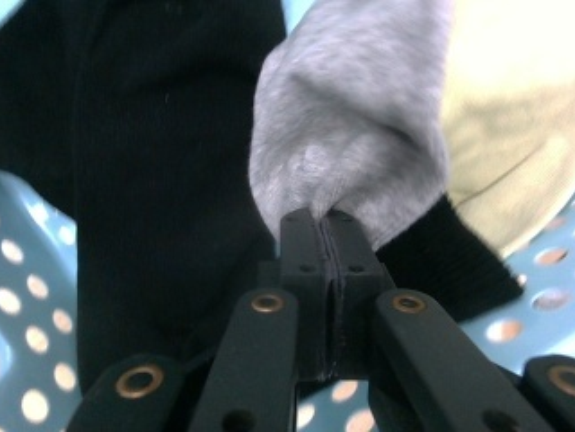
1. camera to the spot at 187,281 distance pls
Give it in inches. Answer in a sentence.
The spot at 187,281 lies at roughly 6.0 inches from the camera.
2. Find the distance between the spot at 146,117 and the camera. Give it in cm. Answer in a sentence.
The spot at 146,117 sits 14.2 centimeters from the camera.
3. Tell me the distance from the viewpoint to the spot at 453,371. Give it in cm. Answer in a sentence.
Seen from the camera, the spot at 453,371 lies at a depth of 5.5 centimeters.
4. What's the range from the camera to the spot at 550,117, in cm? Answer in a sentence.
In camera coordinates, the spot at 550,117 has a depth of 15.1 centimeters.
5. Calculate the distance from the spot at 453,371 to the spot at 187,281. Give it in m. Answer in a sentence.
The direct distance between the spot at 453,371 and the spot at 187,281 works out to 0.116 meters.
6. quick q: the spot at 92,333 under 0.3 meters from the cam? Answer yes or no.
yes
